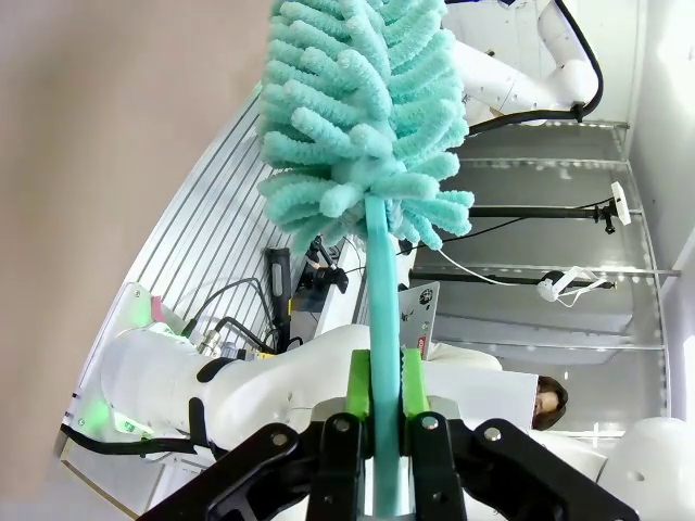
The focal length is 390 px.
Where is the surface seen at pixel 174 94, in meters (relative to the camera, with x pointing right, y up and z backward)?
(-0.209, 0.206, -0.410)

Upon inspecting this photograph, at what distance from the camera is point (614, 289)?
252.1 cm

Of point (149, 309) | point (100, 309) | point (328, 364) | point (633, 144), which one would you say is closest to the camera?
point (100, 309)

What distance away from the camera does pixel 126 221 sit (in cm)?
36.8

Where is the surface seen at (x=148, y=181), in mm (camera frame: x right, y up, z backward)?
(-223, 94, -392)

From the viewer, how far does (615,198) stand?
0.52 meters

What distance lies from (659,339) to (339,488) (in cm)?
317.0

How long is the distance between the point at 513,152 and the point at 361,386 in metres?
3.98

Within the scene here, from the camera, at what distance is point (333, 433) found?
0.312 ft

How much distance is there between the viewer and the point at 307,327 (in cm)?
89.3

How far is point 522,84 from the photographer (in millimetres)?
727

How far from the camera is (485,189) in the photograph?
3446 millimetres

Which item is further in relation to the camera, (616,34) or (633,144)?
(633,144)

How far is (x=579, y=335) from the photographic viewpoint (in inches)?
97.74

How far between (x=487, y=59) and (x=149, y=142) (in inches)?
27.63

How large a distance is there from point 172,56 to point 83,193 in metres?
0.21

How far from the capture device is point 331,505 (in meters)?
0.07

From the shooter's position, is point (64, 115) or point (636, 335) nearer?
point (64, 115)

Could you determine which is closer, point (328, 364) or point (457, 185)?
point (328, 364)

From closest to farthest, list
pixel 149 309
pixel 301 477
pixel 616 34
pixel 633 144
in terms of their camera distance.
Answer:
pixel 301 477 < pixel 149 309 < pixel 616 34 < pixel 633 144

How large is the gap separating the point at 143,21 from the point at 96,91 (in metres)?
0.11

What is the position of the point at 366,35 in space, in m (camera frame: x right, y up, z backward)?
(0.005, 0.072, -0.108)

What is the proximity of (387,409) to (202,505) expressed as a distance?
0.204 feet
